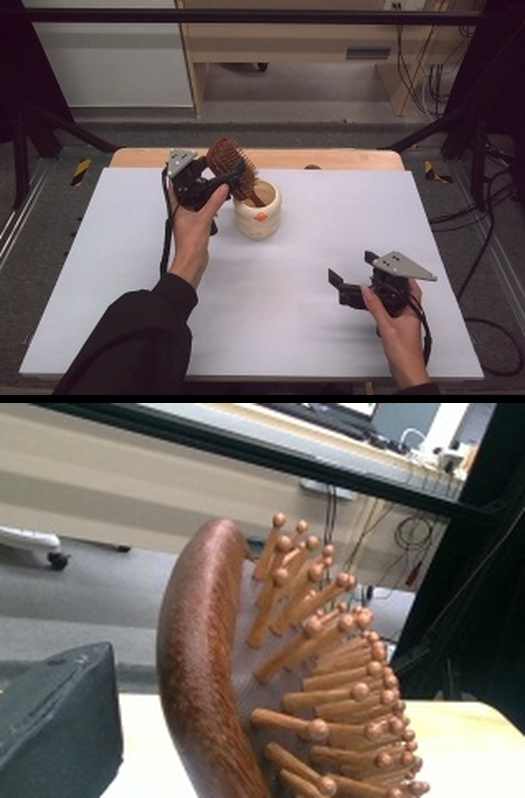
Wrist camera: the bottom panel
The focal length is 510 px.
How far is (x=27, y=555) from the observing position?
1801 mm

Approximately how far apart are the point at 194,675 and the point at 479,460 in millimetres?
1340

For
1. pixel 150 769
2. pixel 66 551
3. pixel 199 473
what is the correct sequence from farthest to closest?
1. pixel 66 551
2. pixel 199 473
3. pixel 150 769

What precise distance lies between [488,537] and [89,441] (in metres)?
1.006

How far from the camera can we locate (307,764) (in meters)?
0.075

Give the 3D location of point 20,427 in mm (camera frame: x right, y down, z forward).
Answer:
(-515, -367, 1140)

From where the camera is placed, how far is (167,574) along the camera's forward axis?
2.018 meters

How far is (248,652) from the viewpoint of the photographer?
3.24 inches

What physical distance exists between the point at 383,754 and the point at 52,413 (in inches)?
48.60

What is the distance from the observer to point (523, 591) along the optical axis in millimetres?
1332

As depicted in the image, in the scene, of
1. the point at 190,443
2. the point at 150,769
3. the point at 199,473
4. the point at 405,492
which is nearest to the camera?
the point at 150,769

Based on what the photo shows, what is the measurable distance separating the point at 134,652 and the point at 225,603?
57.55 inches

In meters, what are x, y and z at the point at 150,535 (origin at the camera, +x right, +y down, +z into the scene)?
(-0.291, -0.170, 1.369)

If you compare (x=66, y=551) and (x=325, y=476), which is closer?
(x=325, y=476)

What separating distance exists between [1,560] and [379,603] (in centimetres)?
133.5

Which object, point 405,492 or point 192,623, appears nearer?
point 192,623

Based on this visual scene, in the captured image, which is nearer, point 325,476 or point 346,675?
point 346,675

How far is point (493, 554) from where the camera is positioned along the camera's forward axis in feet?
4.173

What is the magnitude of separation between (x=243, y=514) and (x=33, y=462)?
1.703 feet

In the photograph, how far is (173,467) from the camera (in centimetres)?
128.8

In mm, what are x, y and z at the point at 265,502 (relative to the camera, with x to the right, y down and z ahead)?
(10, -267, 1414)

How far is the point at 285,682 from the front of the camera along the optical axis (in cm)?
7.9

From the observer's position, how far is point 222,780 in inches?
2.81
